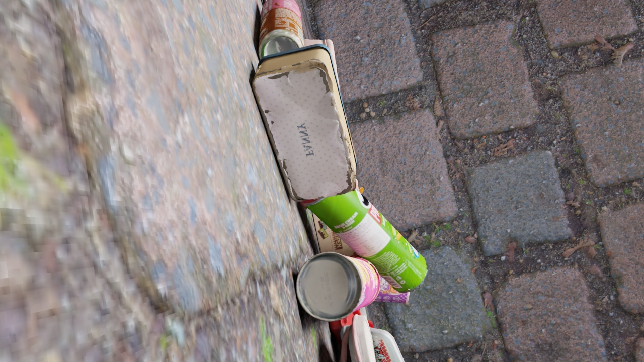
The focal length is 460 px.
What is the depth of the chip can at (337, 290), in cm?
56.3
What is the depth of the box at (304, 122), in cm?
52.5
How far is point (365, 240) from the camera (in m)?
0.640
